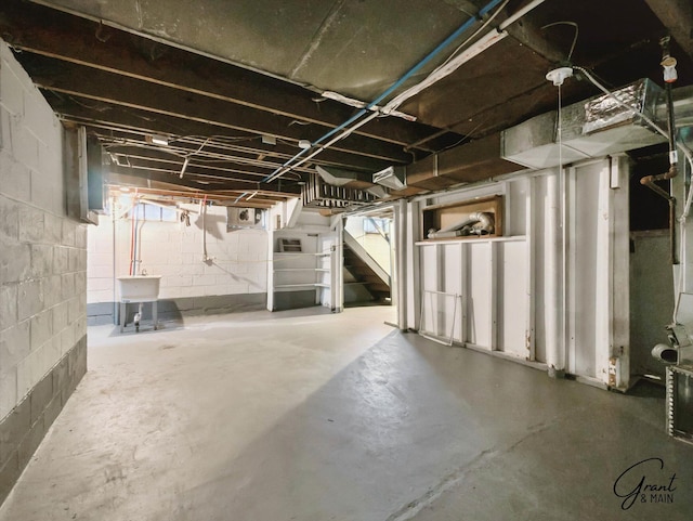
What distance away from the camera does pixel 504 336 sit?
3311 millimetres

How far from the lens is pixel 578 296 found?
2662 mm

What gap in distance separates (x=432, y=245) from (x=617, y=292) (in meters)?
2.00

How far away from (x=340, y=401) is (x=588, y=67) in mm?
2624

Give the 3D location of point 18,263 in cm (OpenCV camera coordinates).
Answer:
(-164, 2, 151)

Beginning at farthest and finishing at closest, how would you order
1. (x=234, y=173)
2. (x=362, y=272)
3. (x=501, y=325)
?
(x=362, y=272), (x=234, y=173), (x=501, y=325)

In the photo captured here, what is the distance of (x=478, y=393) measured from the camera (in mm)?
2391

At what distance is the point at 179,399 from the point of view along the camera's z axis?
91.0 inches

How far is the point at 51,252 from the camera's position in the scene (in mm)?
1933

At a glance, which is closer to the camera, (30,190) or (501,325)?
(30,190)

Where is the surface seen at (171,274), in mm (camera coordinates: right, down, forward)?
(-3168, 255, 5484)

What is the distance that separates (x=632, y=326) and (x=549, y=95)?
86.8 inches

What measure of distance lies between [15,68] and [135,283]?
3362 millimetres

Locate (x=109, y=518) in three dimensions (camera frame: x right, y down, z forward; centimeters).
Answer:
(-97, 105, 124)

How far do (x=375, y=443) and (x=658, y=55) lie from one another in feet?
9.28

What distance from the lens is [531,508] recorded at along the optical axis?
1.28 meters

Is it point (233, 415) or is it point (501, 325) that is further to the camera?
point (501, 325)

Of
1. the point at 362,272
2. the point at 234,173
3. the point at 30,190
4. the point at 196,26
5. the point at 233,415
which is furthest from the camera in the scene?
the point at 362,272

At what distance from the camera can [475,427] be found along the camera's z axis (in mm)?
1906

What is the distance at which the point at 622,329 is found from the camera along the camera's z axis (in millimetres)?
2428

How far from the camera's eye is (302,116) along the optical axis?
220cm

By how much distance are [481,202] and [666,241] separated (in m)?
1.58

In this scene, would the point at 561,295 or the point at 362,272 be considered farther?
the point at 362,272
